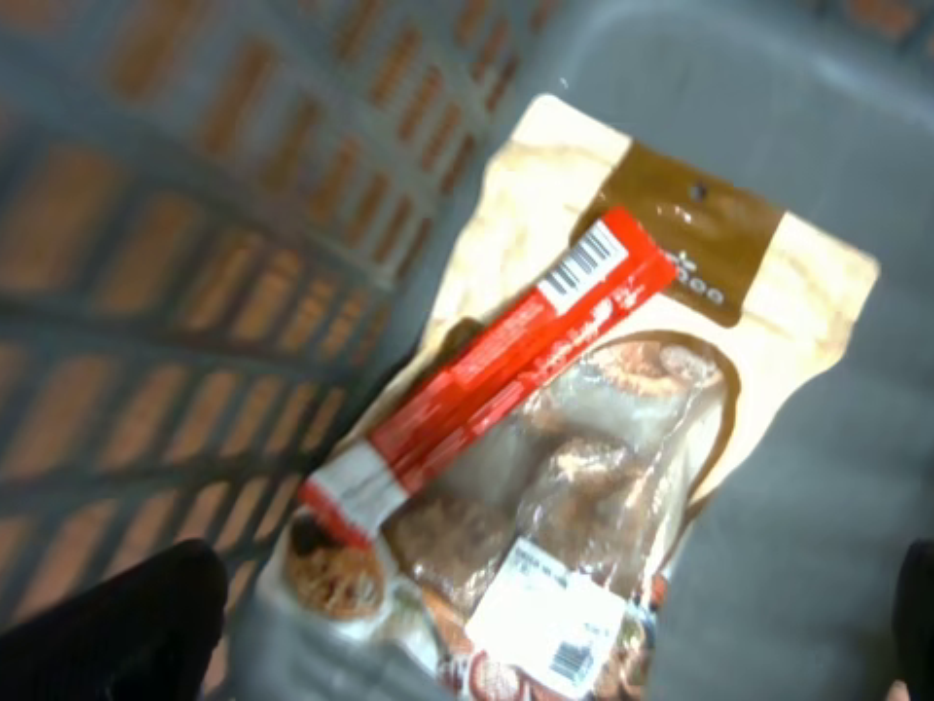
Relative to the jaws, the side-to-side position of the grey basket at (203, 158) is 2.7 inches to the left.
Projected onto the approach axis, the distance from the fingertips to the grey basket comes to 2.3 inches.
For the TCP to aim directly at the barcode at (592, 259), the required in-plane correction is 0.6 inches to the right and 0.1 inches up.
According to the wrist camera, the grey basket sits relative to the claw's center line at 2.0 inches up.
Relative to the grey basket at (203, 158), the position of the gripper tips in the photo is lower.
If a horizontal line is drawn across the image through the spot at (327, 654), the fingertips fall above it.
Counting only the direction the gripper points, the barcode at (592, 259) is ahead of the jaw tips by 5.9 inches.
